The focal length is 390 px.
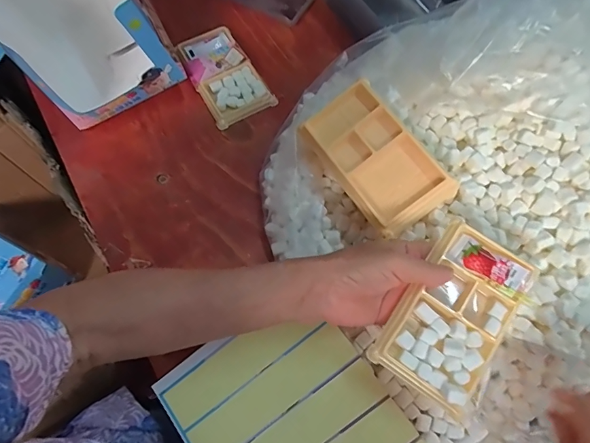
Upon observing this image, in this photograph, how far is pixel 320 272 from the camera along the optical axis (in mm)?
287

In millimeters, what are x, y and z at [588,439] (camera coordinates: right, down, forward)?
(172, 128, 230)

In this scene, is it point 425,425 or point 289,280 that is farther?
point 425,425

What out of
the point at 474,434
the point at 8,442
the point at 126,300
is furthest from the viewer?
the point at 474,434

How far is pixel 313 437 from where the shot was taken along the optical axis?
1.130 feet

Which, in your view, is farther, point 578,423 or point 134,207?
point 134,207

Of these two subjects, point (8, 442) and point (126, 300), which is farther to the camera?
point (126, 300)

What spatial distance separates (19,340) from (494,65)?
438mm

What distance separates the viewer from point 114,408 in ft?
1.376

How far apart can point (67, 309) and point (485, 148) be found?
393 millimetres

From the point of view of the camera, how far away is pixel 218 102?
0.482 meters

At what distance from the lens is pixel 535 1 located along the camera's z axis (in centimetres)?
32.5

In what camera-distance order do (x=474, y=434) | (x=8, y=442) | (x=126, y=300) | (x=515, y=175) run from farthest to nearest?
1. (x=515, y=175)
2. (x=474, y=434)
3. (x=126, y=300)
4. (x=8, y=442)

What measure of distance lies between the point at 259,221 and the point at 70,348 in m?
0.217

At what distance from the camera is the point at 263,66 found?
0.511 metres

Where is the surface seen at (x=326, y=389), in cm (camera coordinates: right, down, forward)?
(2.8, 14.9, 34.7)

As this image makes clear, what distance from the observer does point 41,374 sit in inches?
9.79

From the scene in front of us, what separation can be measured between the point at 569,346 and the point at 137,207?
0.433m

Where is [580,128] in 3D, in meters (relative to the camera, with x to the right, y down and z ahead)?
(0.254, -0.083, 0.349)

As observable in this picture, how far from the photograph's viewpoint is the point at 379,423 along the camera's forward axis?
0.337 metres

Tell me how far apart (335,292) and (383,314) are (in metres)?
0.058

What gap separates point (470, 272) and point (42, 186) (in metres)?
0.726

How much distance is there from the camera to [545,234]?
0.347m
